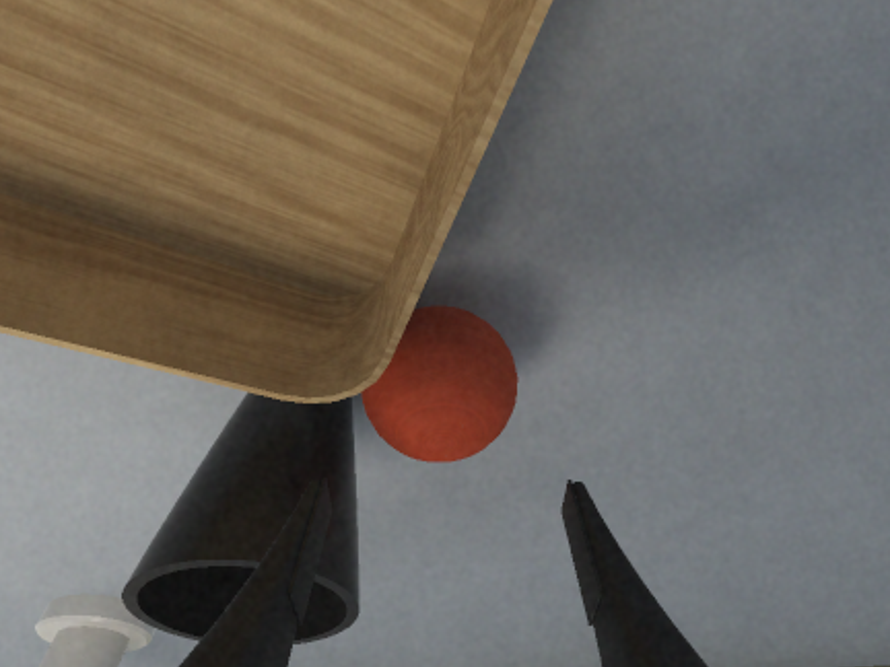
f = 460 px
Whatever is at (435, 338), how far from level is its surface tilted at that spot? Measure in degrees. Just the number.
75
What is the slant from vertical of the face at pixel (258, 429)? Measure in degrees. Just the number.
8
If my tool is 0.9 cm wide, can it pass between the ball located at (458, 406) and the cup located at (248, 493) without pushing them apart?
yes
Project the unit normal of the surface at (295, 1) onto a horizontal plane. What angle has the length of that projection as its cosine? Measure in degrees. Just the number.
90
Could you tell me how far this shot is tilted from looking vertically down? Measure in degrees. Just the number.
38
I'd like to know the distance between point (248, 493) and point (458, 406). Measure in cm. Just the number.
7.8
